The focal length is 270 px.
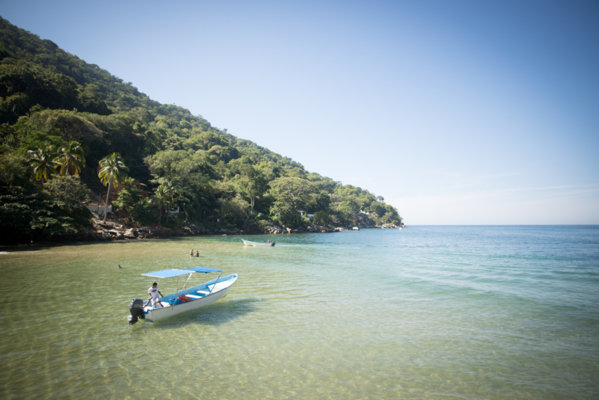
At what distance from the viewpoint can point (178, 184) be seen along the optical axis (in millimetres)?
57000

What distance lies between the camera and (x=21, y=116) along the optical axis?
161ft

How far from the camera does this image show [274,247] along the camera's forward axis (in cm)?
4131

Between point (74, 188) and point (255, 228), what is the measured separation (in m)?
41.0

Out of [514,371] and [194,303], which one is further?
[194,303]

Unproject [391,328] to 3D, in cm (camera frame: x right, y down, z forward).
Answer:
(391, 544, 1159)

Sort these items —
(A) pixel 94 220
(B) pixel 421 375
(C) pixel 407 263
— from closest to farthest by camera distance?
(B) pixel 421 375
(C) pixel 407 263
(A) pixel 94 220

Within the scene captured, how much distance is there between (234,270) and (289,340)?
13446 millimetres

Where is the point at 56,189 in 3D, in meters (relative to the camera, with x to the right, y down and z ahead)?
(-29.66, -1.30, 33.34)

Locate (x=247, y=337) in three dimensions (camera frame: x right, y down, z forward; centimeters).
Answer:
(-201, 528, 1053)

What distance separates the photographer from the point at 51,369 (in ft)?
25.9

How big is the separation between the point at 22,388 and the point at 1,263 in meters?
21.5

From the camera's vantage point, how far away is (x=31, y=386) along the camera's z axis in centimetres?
708

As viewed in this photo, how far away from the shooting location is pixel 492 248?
47.7 metres

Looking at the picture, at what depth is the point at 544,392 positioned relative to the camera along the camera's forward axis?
24.4ft

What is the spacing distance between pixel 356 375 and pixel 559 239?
294 ft

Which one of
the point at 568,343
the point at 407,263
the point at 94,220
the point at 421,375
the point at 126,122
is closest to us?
the point at 421,375

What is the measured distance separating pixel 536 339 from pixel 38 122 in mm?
63750

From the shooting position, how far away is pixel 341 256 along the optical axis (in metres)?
33.7

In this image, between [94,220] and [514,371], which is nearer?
[514,371]

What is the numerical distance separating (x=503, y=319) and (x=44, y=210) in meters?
41.8

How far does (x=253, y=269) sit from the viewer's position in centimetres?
2328

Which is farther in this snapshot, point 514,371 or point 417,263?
point 417,263
